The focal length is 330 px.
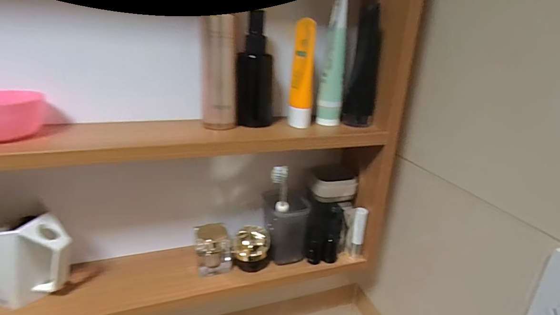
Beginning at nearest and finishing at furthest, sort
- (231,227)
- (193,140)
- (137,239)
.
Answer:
(193,140)
(137,239)
(231,227)

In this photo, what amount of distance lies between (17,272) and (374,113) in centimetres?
46.2

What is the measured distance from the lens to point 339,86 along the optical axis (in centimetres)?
42.2

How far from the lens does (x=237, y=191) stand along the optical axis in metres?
0.492

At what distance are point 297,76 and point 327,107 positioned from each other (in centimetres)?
5.8

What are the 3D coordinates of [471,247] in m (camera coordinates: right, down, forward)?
(0.277, 0.130, 0.476)

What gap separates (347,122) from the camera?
44.9 centimetres

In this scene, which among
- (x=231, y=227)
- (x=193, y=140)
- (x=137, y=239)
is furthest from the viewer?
(x=231, y=227)

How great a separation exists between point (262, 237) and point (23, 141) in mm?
293

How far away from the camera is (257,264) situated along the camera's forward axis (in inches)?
17.95

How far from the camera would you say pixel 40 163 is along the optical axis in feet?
1.182

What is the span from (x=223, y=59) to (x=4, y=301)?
36.9 cm

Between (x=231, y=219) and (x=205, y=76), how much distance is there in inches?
9.08

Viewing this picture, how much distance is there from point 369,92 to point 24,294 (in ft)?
1.578

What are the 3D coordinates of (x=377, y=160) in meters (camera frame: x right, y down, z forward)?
(0.130, 0.004, 0.439)

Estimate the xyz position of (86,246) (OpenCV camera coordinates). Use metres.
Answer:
(-0.256, 0.117, 0.434)

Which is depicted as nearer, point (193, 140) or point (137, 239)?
point (193, 140)

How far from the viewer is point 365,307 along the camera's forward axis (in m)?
0.658

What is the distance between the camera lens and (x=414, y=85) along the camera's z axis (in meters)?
0.510

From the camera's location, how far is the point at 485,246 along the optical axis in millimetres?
457

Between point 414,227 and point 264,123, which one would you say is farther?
point 414,227

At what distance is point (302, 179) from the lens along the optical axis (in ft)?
1.660

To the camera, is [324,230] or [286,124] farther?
[324,230]
